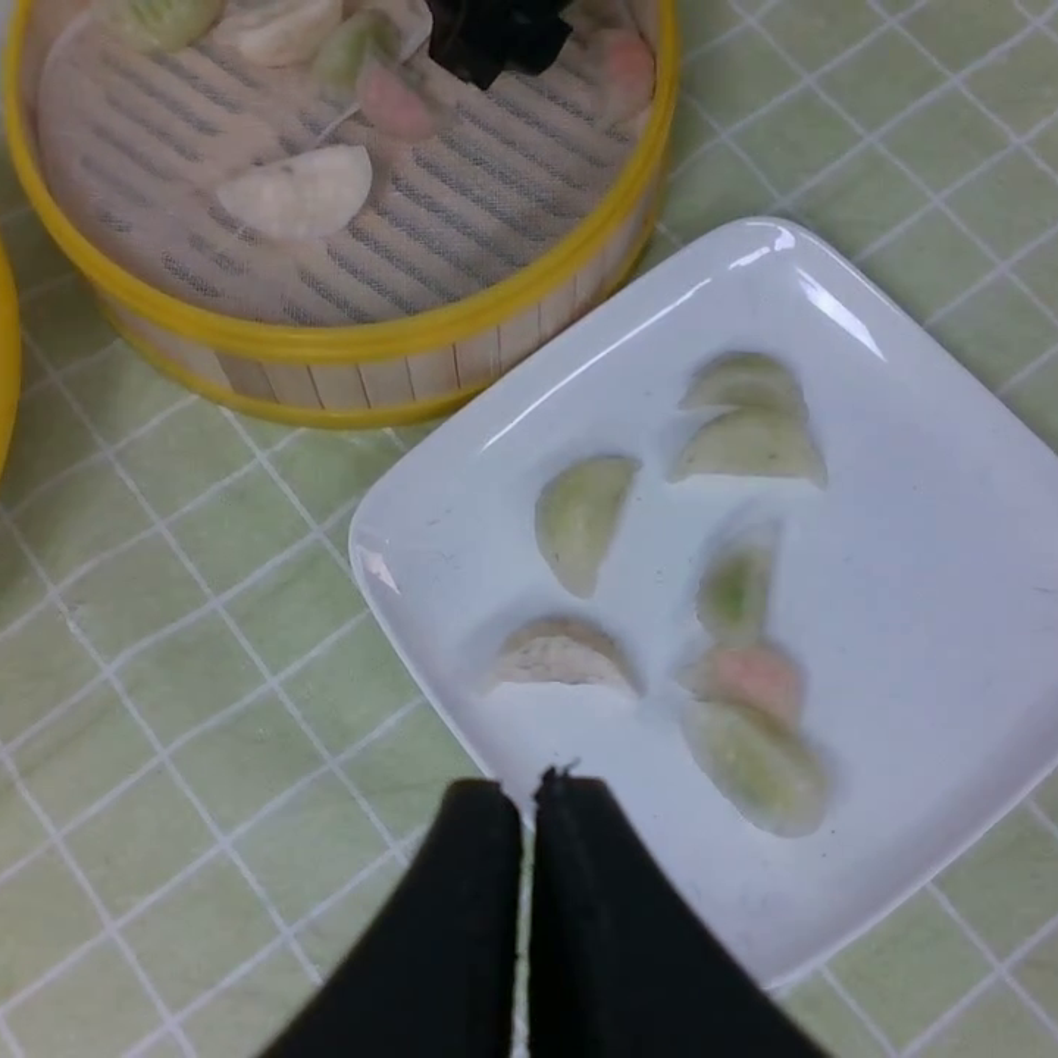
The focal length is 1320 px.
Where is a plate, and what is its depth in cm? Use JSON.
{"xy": [969, 607], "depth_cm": 49.0}
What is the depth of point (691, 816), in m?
0.469
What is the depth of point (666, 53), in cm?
50.3
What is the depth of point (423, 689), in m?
0.470
